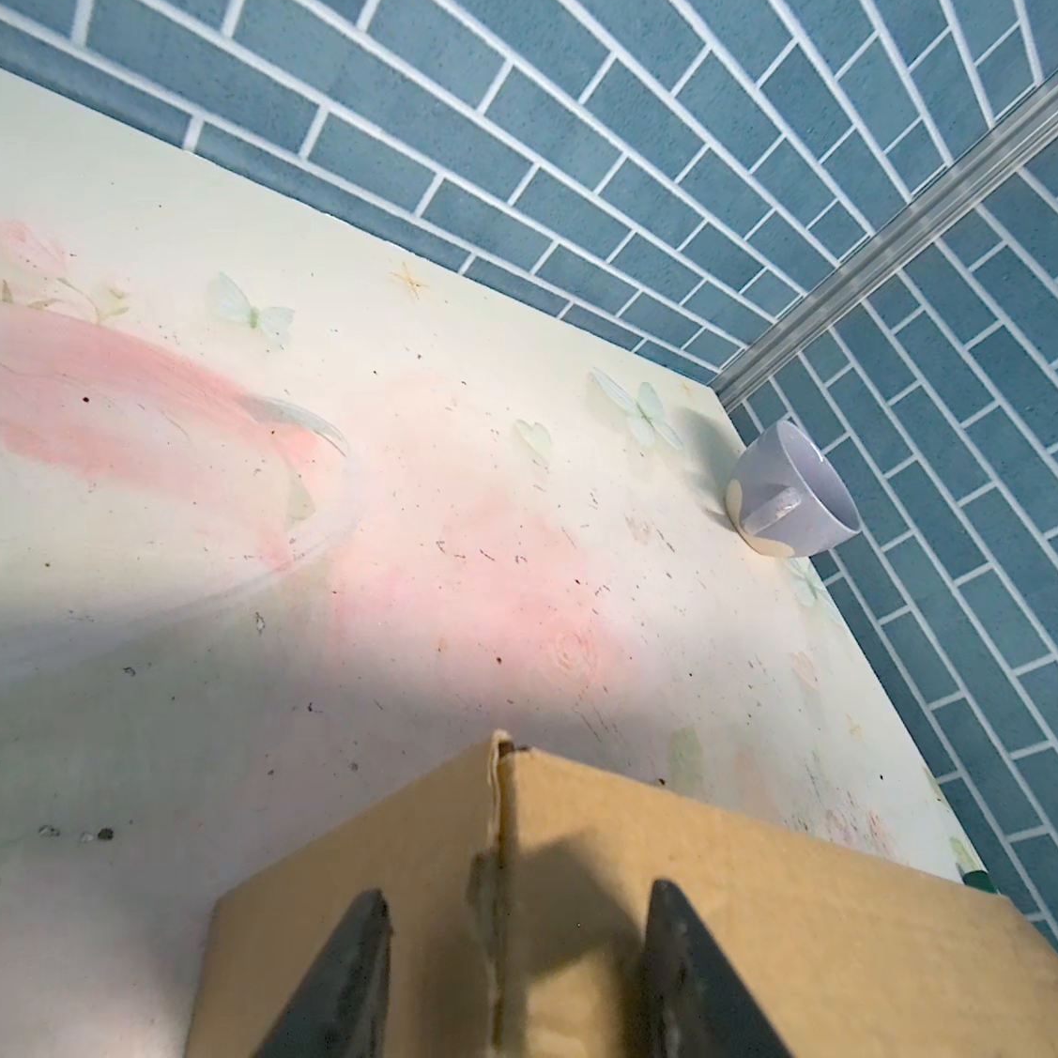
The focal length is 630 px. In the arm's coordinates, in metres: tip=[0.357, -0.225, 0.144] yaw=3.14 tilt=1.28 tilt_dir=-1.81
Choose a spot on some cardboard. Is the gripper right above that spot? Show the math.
Cardboard: pixel (513, 856)
Spot straight below the gripper: (504, 913)
Offset right in the image ≈ -0.004 m
Offset up in the image ≈ 0.006 m
Image right, in the arm's axes = (cos(yaw), sin(yaw)) = (cos(3.14), sin(3.14)) = (-1.000, 0.002)
Image up, in the arm's axes = (-sin(yaw), cos(yaw)) = (-0.002, -1.000)
Move = offset right · image right + offset up · image up = -0.004 · (-1.000, 0.002) + 0.006 · (-0.002, -1.000) = (0.004, -0.006) m
New position = tip + move = (0.357, -0.225) + (0.004, -0.006) = (0.361, -0.231) m
Distance to move = √(0.004² + (-0.006)²) = 0.007 m
Lined up (within 0.02 m)? 0.007 < 0.02, so yes
